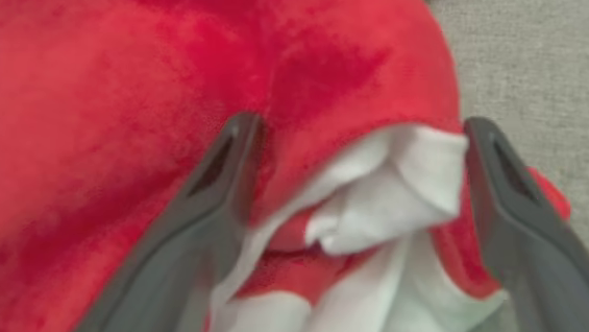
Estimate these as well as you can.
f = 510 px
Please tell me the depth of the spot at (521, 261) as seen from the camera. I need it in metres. Approximately 0.074 m.
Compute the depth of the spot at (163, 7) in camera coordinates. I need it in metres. It's about 0.109 m away.
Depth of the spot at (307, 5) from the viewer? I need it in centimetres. Somewhere near 9.5 cm.
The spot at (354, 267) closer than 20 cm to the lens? Yes
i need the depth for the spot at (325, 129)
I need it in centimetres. Estimated at 9.0 cm.
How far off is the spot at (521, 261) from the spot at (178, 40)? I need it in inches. About 3.1 in, straight-line.
